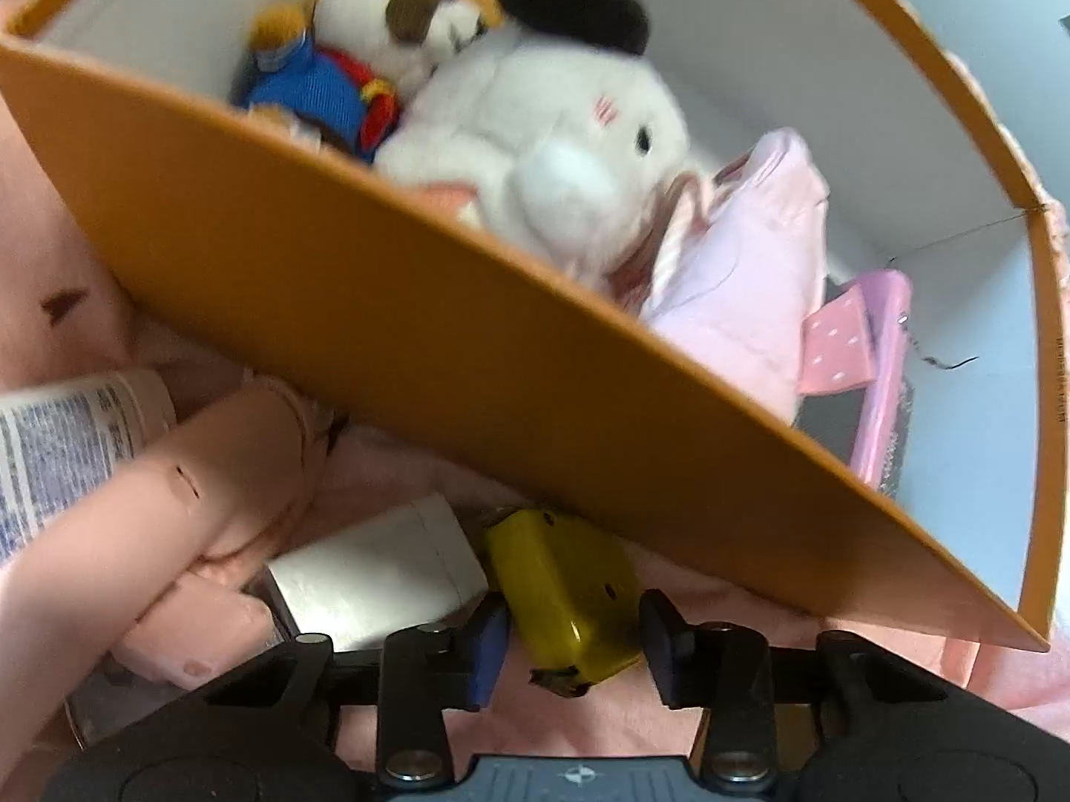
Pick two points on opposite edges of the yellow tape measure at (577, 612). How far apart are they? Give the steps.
Physical size ≈ 5.0 cm
Edges: (537, 510), (604, 680)
Size in pixels = sqrt((604 - 537)^2 + (680 - 510)^2) = 183 px
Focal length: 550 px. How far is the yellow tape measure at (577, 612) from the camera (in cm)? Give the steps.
Depth = focal length * physical size / size in pixels = 550 * 5.0 / 183 = 15.0 cm
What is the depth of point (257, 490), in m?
0.125
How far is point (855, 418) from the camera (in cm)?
14.2
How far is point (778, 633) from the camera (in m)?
0.210
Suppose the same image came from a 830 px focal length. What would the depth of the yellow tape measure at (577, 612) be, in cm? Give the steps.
Depth = focal length * physical size / size in pixels = 830 * 5.0 / 183 = 22.7 cm
